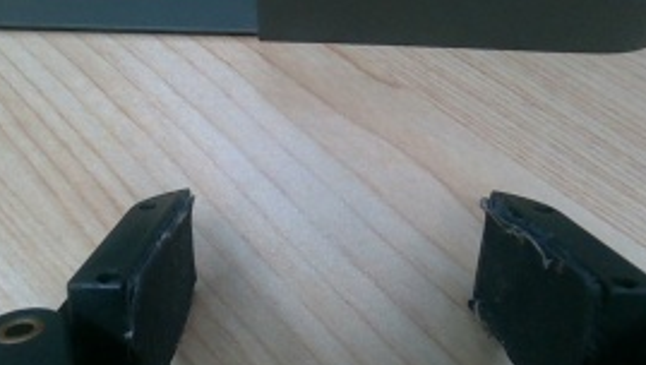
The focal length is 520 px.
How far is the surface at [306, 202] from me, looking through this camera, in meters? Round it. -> Its depth is about 0.12 meters.
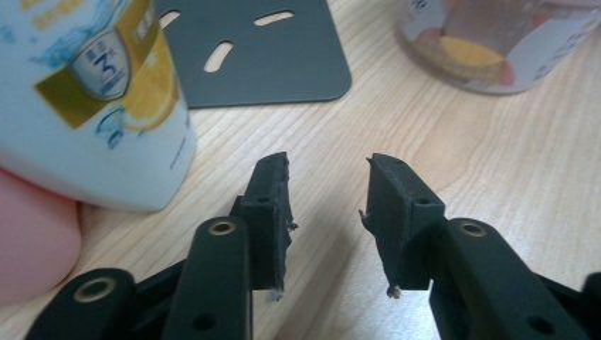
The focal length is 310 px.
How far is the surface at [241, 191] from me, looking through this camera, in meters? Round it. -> Its depth is about 0.12 meters.
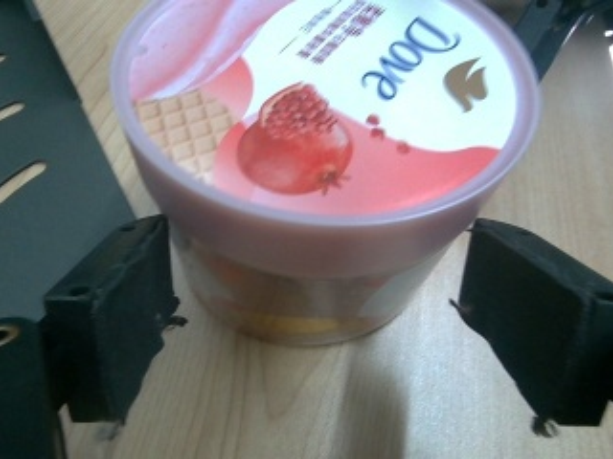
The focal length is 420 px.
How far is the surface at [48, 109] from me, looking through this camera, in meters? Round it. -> Its depth is about 0.18 meters.
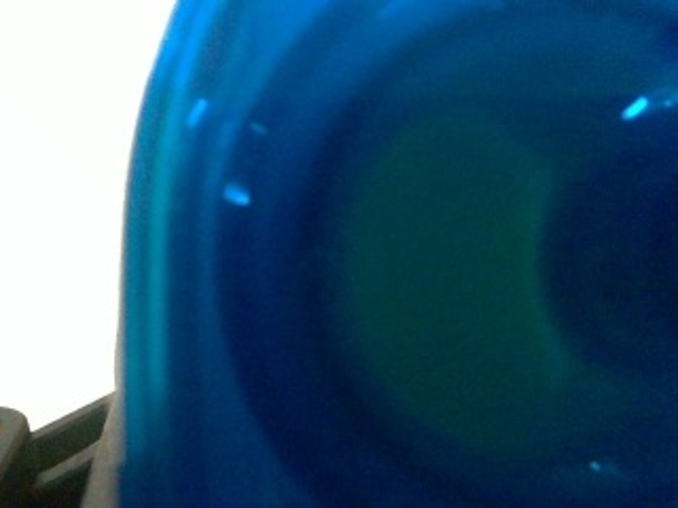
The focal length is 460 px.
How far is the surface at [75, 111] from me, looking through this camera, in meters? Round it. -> Its depth is about 0.21 meters.
